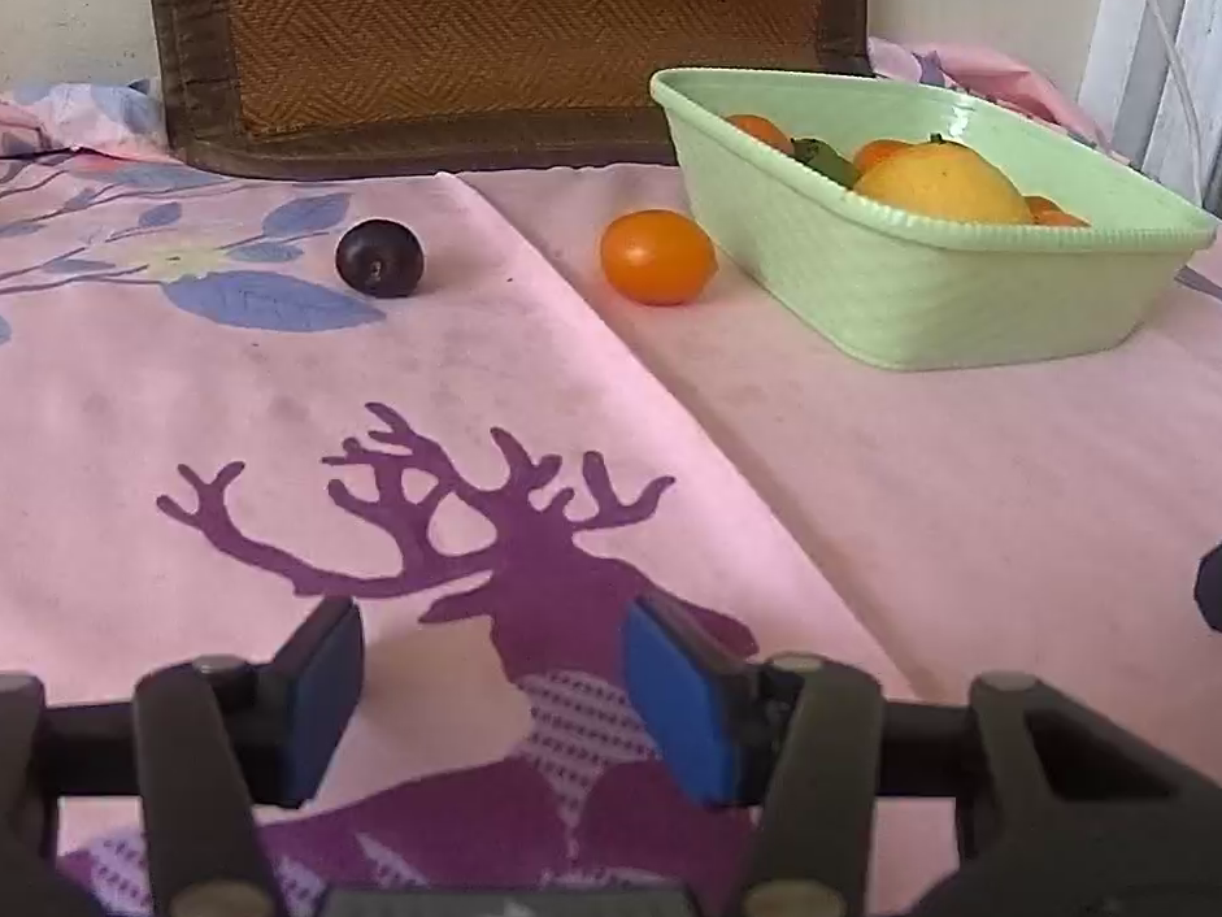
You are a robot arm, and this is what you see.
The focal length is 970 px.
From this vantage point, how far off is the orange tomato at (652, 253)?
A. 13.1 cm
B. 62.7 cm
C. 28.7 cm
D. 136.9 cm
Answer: C
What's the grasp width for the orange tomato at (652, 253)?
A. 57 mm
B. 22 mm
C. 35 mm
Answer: C
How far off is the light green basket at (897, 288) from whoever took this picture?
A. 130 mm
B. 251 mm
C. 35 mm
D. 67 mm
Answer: B
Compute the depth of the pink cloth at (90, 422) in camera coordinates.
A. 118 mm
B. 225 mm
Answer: B
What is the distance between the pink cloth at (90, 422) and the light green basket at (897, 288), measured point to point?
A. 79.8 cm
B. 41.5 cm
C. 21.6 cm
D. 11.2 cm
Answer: C
